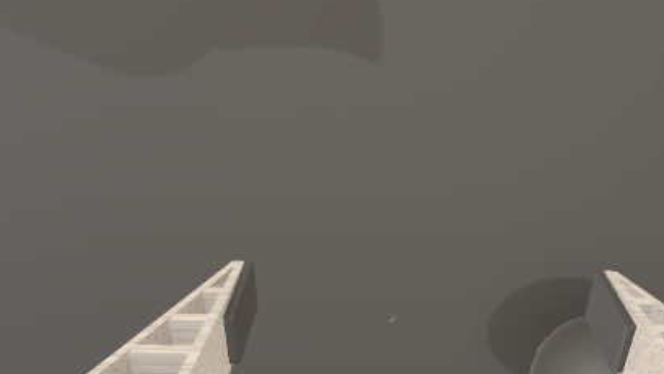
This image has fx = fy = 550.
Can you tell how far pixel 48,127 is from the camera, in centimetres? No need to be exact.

24 centimetres.

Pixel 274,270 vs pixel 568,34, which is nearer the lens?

Pixel 568,34.

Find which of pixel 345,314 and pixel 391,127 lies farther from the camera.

Pixel 345,314.

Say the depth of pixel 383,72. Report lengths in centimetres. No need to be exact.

21 centimetres.

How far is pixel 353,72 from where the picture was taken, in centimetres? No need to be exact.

21 centimetres.

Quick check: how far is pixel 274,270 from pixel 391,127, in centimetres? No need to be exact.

9 centimetres.

